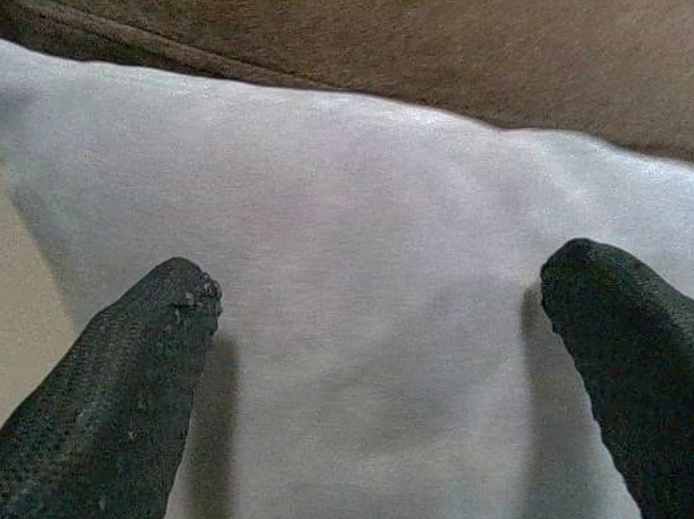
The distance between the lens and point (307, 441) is 119 mm.
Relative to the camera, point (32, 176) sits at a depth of 146 mm.
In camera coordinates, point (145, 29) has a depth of 197 mm.
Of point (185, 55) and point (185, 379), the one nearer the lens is point (185, 379).
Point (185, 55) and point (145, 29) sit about 20 mm from each other.
